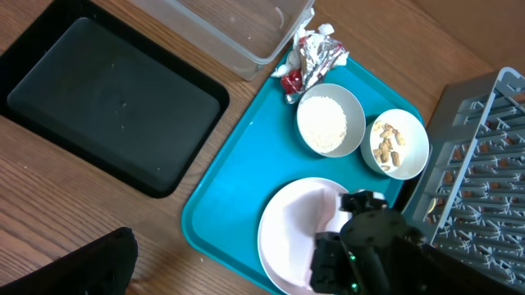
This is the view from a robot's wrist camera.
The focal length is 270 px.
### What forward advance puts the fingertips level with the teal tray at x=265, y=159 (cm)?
Around 31.1 centimeters to go.

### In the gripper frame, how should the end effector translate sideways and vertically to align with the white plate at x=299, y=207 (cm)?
It's 5.9 centimeters to the right and 20.3 centimeters down.

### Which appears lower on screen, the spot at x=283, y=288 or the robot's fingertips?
The spot at x=283, y=288 is lower in the photo.

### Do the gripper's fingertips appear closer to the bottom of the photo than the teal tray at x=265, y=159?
Yes.

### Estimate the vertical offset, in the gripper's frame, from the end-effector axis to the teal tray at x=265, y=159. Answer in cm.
The gripper's vertical error to the teal tray at x=265, y=159, expressed in its own frame, is 13.5 centimeters down.

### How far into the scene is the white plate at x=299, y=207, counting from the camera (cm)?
That's 43.0 centimeters.

